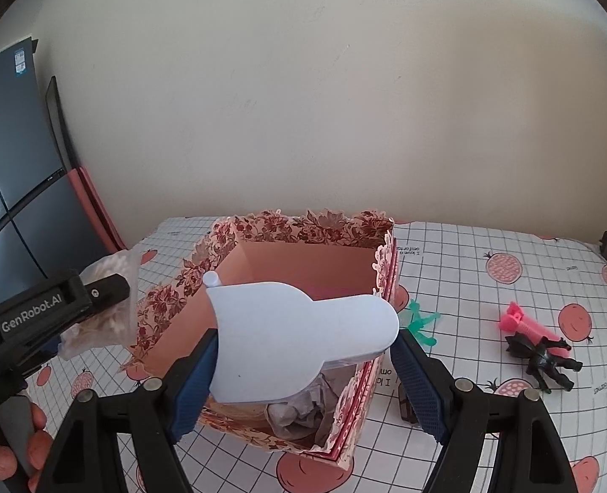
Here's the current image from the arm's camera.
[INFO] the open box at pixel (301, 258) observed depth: 356 mm
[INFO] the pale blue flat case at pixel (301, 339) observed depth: 104 mm
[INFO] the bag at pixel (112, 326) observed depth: 136 mm
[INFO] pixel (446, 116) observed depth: 353 mm
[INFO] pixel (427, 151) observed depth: 404 mm
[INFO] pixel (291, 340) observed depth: 103 mm
